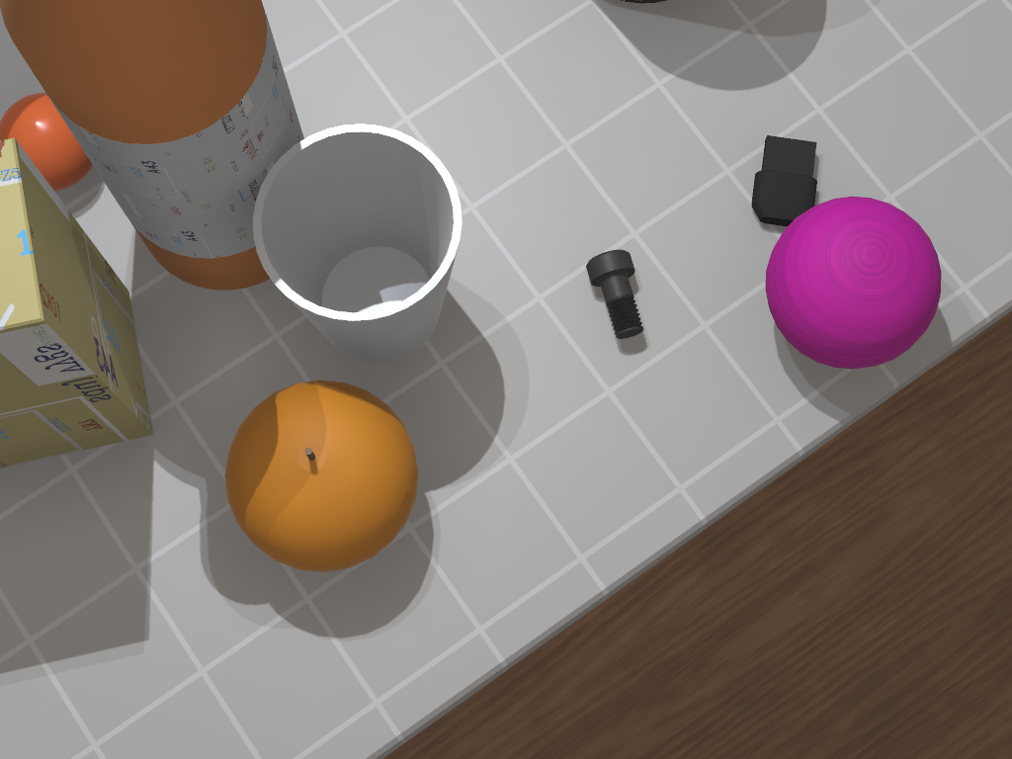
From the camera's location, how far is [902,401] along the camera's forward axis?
1.39m

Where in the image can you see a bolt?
(617, 290)

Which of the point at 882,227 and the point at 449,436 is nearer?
the point at 882,227

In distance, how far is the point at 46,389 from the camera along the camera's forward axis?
548mm

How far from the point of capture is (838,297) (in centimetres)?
58.6

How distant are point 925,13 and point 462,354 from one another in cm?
25.0

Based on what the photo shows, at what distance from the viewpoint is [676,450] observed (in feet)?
2.08

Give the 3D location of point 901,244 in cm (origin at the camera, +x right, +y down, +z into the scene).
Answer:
(14.7, -5.0, 58.8)

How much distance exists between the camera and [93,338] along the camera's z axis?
1.817 ft

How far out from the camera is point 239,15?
47.7 centimetres

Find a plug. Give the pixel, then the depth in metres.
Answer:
(785,181), 0.651 metres

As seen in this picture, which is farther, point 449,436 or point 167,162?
point 449,436

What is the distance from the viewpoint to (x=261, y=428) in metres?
0.57

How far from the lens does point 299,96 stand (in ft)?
2.21

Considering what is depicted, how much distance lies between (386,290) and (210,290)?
7.3 centimetres

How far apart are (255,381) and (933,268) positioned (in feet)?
0.88

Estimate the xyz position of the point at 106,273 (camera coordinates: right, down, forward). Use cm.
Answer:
(-15.3, -4.1, 60.7)

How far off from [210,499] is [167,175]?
152 millimetres
